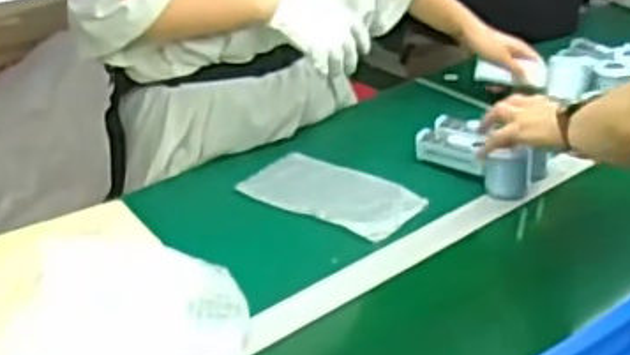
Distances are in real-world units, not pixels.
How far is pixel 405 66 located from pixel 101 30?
2.243 feet

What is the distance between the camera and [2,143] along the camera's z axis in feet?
4.94

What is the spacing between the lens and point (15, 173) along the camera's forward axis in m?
1.49

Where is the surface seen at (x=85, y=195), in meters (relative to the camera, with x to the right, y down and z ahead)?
(-0.356, 0.028, 1.538)

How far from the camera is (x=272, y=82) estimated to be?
49.47 inches

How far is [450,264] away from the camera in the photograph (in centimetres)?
126.9

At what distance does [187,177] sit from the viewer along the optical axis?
124.2 centimetres

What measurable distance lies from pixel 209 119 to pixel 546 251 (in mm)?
456

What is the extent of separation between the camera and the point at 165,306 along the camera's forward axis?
37.91 inches

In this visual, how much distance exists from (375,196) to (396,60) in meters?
0.54

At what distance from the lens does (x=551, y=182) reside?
1216mm

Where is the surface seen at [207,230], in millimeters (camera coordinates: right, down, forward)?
(-125, 62, 1150)

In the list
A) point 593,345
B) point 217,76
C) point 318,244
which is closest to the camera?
point 593,345

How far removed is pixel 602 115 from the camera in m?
0.86

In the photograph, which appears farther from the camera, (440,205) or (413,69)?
(413,69)

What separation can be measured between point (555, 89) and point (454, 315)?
0.35 m

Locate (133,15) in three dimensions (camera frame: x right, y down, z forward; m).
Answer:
(-0.203, -0.181, 1.107)

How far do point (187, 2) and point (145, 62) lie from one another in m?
0.11

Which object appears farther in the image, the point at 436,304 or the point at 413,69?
the point at 413,69

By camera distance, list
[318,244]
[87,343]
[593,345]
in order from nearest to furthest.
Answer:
1. [593,345]
2. [87,343]
3. [318,244]

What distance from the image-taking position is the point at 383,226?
43.74 inches

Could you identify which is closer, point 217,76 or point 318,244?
point 318,244

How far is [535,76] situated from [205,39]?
47.8 cm
